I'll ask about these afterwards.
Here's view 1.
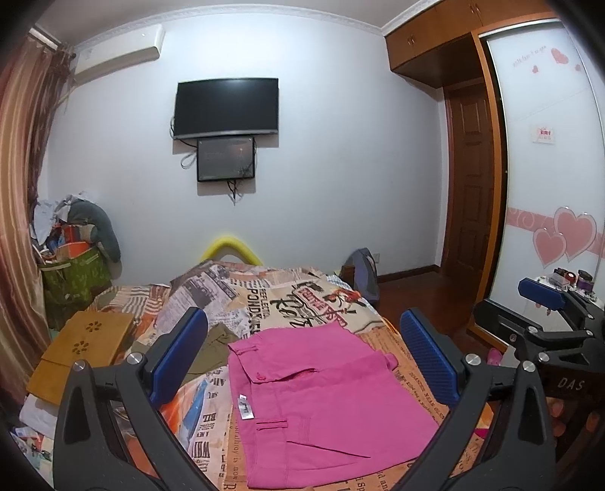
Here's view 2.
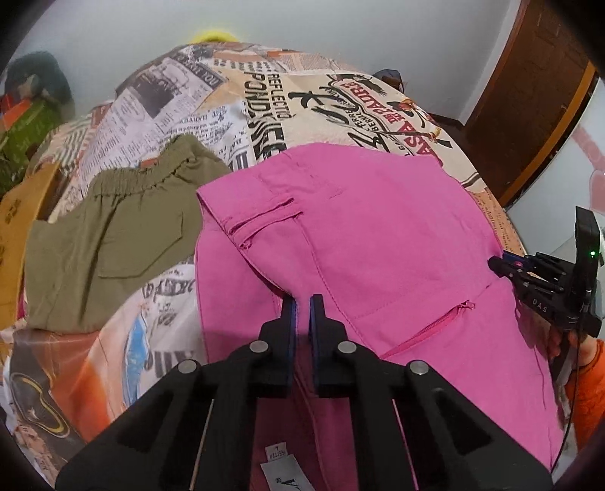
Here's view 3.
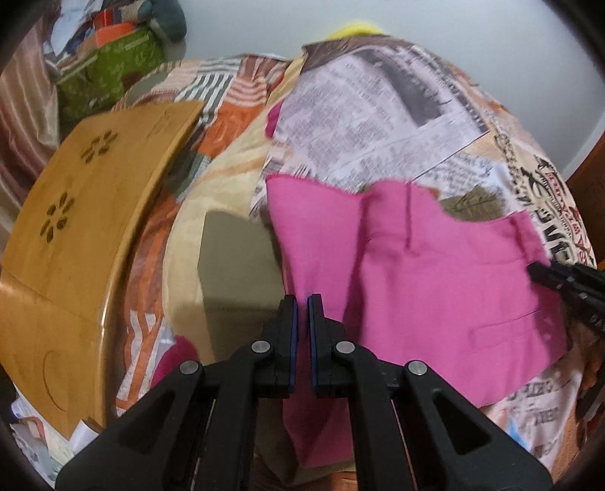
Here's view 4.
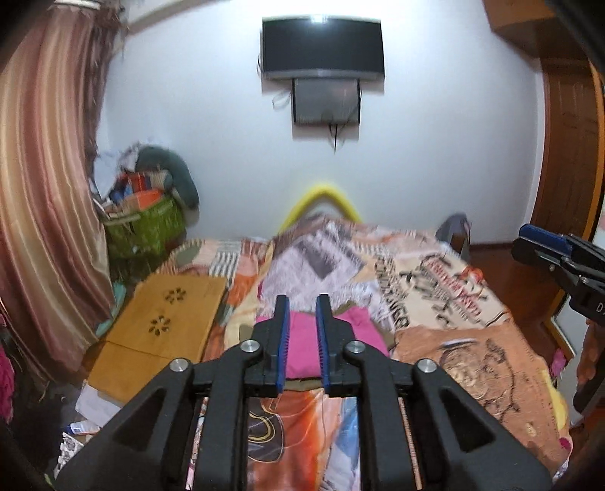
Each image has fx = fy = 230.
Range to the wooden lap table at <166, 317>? Approximately 58.2 cm
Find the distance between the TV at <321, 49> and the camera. Approximately 102.4 cm
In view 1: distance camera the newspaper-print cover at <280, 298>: Approximately 81.1 cm
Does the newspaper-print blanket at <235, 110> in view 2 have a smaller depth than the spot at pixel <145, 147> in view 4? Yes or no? Yes
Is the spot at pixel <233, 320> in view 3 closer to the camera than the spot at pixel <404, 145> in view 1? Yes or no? Yes
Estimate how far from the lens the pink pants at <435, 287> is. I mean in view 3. Approximately 11.4 cm
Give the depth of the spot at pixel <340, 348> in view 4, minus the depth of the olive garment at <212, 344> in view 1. -49.1 cm
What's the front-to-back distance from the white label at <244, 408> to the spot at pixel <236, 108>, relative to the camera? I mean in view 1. Approximately 106.0 cm
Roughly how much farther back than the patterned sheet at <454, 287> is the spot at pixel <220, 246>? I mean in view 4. Approximately 43.3 cm
